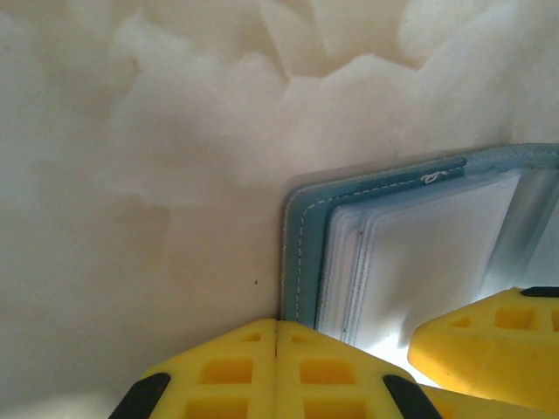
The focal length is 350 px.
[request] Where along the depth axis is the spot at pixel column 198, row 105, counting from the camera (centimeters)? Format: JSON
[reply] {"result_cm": 6.0}
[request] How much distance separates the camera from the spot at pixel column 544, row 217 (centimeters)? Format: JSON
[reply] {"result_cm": 13.0}
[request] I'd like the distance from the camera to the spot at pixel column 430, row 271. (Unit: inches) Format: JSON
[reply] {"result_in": 4.2}
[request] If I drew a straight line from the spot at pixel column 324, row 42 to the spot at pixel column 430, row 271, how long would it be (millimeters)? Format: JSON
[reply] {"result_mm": 77}
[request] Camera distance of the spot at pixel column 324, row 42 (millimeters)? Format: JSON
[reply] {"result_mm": 65}
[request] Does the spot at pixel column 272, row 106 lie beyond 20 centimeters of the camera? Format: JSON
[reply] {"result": false}
